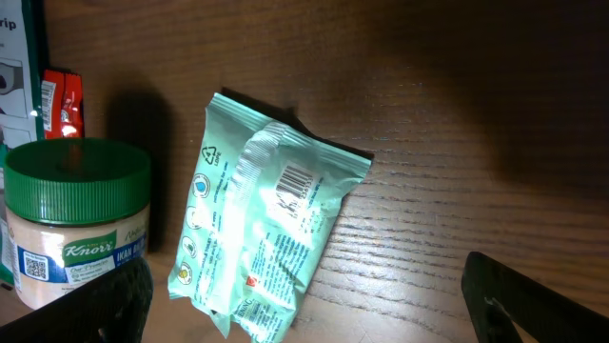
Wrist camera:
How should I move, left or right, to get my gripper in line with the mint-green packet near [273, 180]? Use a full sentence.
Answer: Relative to my fingers, the mint-green packet near [273, 180] is on my left.
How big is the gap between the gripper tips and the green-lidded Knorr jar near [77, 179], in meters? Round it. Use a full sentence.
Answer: The separation between the fingertips and the green-lidded Knorr jar near [77, 179] measures 0.12 m.
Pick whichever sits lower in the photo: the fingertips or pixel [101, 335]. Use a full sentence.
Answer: In the photo, pixel [101, 335] appears lower than the fingertips.
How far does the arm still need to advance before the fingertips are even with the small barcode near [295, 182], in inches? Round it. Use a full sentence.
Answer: Ignoring sideways offset, the small barcode near [295, 182] is ahead of the fingertips along the tool axis by 2 in.
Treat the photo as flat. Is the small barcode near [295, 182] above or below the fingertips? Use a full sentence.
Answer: In the photo, the small barcode near [295, 182] is above the fingertips.
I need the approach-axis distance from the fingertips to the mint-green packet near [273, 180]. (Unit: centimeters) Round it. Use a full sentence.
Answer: To be level with the mint-green packet near [273, 180], the gripper must still advance 6 cm.
